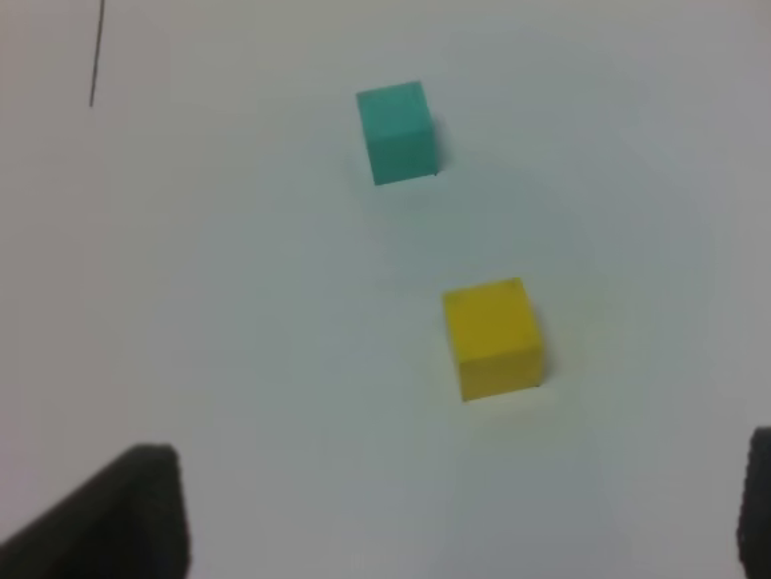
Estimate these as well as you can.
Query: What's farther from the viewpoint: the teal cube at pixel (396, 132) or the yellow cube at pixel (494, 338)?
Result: the teal cube
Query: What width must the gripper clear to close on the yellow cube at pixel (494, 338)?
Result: 4.1 cm
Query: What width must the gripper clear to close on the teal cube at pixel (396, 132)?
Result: 4.0 cm
